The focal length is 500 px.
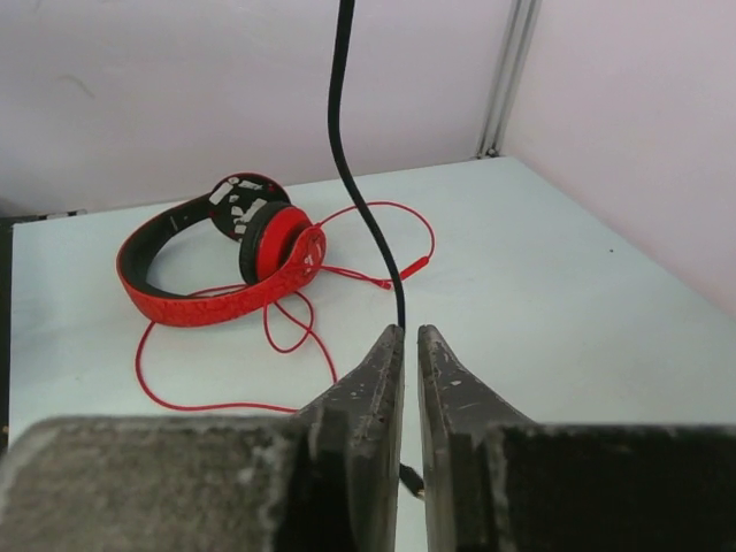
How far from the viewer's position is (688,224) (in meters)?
0.583

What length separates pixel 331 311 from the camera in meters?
0.503

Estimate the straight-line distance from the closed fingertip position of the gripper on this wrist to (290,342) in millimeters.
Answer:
331

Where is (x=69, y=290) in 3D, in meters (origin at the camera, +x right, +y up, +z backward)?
(-0.282, -0.014, -0.494)

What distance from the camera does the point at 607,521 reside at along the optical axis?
0.029 m

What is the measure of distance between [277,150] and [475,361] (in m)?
0.433

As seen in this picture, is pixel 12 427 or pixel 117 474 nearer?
pixel 117 474

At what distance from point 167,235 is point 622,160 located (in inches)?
22.92

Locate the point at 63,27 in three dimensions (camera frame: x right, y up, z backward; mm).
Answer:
(-313, 258, -537)

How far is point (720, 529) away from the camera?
0.028 meters

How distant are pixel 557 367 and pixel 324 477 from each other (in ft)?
1.562

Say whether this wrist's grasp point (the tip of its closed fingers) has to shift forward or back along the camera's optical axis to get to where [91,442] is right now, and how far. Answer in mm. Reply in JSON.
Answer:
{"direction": "back", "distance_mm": 114}

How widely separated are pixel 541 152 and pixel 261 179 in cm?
47.6

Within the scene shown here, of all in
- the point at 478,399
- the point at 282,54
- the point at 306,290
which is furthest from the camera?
the point at 282,54

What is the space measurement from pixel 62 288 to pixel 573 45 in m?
0.703

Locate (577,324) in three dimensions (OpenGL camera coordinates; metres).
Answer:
(0.228, -0.053, -0.520)

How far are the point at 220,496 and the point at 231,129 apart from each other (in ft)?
2.294

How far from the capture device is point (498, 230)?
0.647 metres

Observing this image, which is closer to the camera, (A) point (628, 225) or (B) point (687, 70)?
(B) point (687, 70)

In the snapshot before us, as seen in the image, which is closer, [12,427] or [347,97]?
[12,427]

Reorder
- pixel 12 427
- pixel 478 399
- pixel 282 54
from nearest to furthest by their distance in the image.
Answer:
pixel 478 399, pixel 12 427, pixel 282 54

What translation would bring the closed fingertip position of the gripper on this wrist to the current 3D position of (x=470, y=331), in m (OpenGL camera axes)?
(0.093, -0.039, -0.349)

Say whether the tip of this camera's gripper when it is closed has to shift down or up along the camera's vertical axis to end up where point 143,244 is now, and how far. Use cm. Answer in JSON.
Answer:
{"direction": "up", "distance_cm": 5.0}

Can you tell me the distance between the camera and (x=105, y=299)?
487 millimetres

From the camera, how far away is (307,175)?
30.30 inches

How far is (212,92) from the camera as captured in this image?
63.7 centimetres

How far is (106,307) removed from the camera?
480 mm
